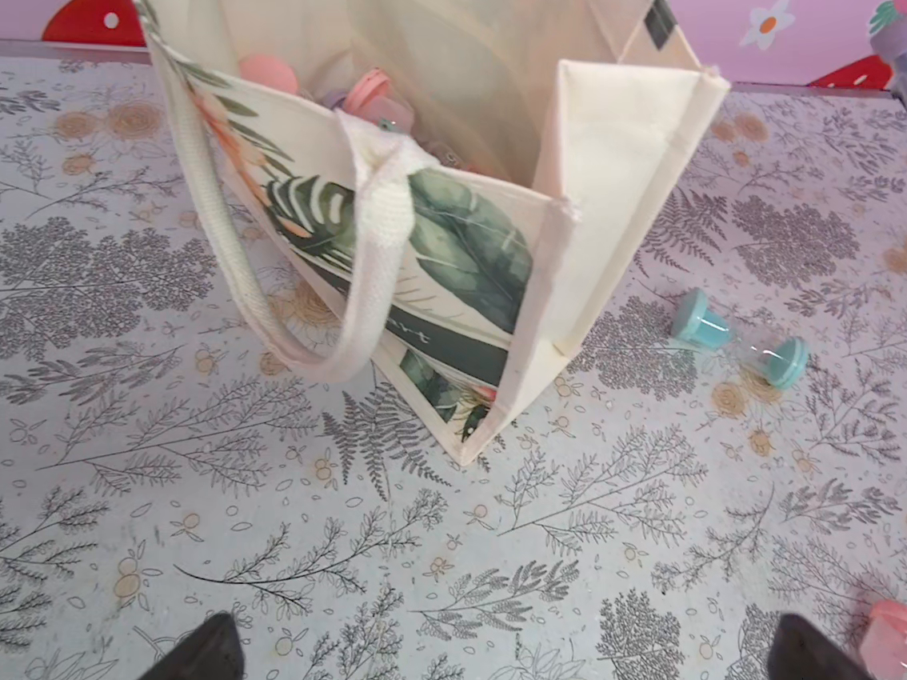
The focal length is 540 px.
The off-center distance of the teal hourglass at pixel (x=721, y=334) from the gripper centerline is 0.17 m to the right.
The remaining forward travel before the fingers are even with the teal hourglass at pixel (x=721, y=334) is 0.32 m.
